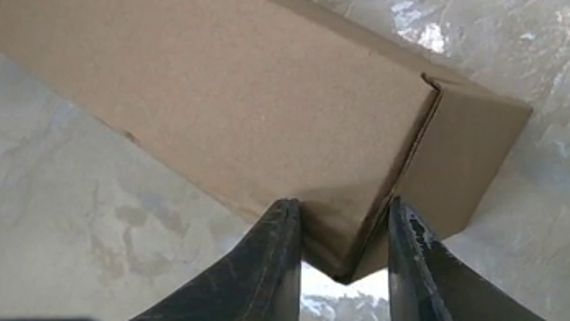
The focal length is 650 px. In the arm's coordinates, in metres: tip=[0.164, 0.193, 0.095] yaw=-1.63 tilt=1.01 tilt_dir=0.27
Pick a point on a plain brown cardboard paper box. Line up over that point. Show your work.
Plain brown cardboard paper box: pixel (257, 92)
Spot straight below the gripper: (346, 216)
Offset right in the picture ≈ -0.020 m
Offset up in the picture ≈ 0.029 m
Picture right, in the arm's axes = (cos(yaw), sin(yaw)) = (cos(-1.63), sin(-1.63)) = (-0.059, -0.998)
Picture up, in the arm's axes = (-sin(yaw), cos(yaw)) = (0.998, -0.059)
Move = offset right * picture right + offset up * picture up = -0.020 * (-0.059, -0.998) + 0.029 * (0.998, -0.059) = (0.030, 0.018) m
Goal = tip + move = (0.164, 0.193) + (0.030, 0.018) = (0.194, 0.211) m
Length of the move = sqrt(0.030^2 + 0.018^2) = 0.035 m
Lined up already (within 0.02 m)? 0.035 >= 0.02, so no
